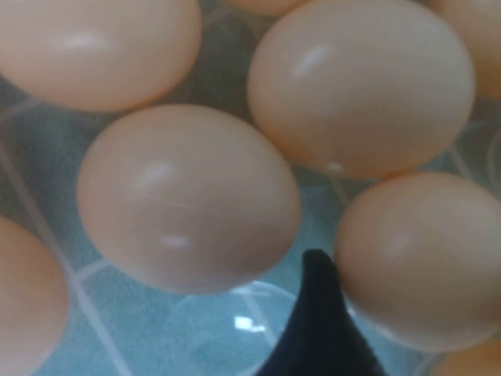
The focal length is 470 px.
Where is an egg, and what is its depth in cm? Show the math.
Pixel: (361, 85)
Edge pixels: (248, 88), (474, 88)
Apparent span = 474 - 248 = 226 px
Real span: about 5.2 cm
Distance = focal length * real span / apparent span = 470 * 5.2 / 226 = 10.8 cm
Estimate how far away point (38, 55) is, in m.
0.10
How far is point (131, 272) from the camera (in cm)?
10.7
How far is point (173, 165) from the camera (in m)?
0.10
